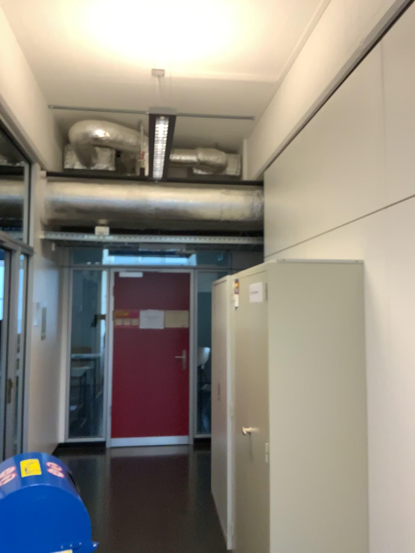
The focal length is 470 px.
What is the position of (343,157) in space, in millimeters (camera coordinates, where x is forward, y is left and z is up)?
(2650, -779, 642)

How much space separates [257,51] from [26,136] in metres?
1.85

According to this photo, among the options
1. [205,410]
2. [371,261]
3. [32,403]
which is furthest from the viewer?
[205,410]

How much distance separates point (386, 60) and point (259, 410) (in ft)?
6.11

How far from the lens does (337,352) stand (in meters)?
2.34

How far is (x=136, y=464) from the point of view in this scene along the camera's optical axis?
488 cm

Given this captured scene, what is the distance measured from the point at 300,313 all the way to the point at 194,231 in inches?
103

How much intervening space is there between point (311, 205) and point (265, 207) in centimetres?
140

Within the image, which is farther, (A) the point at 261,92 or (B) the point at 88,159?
(B) the point at 88,159

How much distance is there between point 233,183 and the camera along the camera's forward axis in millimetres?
4680

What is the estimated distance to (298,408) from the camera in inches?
90.5

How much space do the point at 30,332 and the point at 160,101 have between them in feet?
7.59

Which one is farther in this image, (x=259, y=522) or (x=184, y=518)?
(x=184, y=518)

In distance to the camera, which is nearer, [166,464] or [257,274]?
[257,274]

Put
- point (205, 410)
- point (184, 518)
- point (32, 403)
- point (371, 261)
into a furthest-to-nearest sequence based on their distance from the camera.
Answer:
point (205, 410)
point (32, 403)
point (184, 518)
point (371, 261)

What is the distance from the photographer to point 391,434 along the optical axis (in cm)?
207

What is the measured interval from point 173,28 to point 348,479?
2.94 meters

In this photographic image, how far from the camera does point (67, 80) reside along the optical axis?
388cm

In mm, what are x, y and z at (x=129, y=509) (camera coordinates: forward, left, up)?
(3770, 622, -1937)

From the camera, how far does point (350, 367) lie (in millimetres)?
2348

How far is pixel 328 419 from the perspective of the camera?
231 centimetres

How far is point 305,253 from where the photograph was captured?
3.23 metres

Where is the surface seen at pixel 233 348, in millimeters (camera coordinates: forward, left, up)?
(2908, -167, -483)
